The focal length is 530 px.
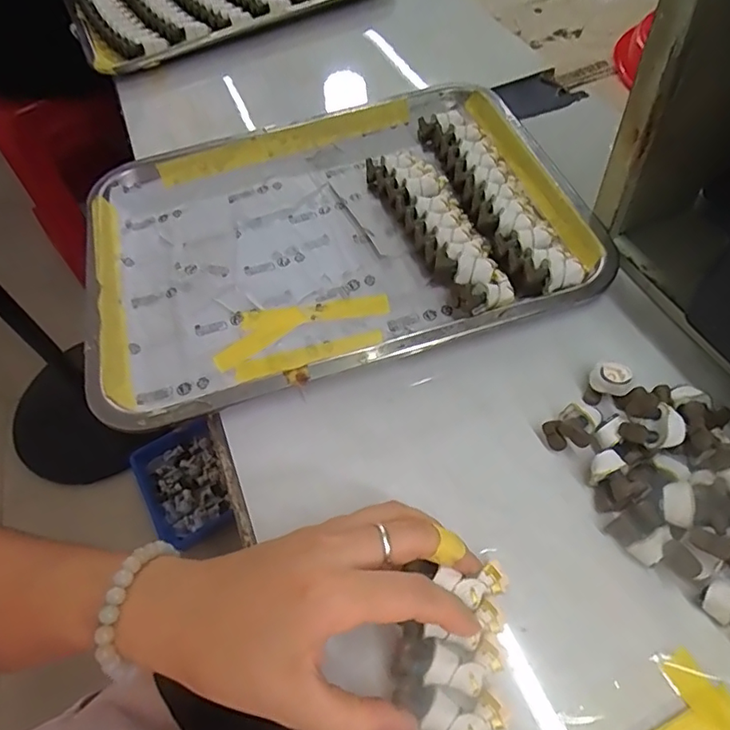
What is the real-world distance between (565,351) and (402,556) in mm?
167

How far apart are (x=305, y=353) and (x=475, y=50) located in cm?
41.4

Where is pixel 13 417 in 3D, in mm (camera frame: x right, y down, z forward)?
(-854, 127, 1319)

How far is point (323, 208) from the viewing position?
0.42 m

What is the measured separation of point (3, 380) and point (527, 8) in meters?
1.38

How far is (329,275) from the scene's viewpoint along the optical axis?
0.39 meters

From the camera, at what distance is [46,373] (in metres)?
1.31

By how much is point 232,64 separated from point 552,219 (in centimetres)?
42.7

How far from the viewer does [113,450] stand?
1.17 meters

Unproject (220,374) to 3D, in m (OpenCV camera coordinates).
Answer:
(-0.094, 0.006, 0.349)

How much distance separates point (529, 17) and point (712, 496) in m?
0.56

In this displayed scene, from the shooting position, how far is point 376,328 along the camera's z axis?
356 mm

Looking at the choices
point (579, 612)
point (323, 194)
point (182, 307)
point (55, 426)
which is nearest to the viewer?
point (579, 612)

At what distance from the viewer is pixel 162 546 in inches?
10.33

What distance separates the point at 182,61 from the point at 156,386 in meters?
0.42

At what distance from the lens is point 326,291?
14.83 inches

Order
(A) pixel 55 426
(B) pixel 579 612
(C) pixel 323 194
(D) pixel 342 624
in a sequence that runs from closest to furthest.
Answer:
(D) pixel 342 624
(B) pixel 579 612
(C) pixel 323 194
(A) pixel 55 426

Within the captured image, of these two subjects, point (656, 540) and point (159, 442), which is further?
point (159, 442)

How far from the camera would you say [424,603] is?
0.21 m

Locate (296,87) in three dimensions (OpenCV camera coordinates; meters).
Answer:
(-0.084, -0.343, 0.661)

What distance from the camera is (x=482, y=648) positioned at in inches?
9.36

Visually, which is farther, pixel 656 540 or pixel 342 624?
pixel 656 540
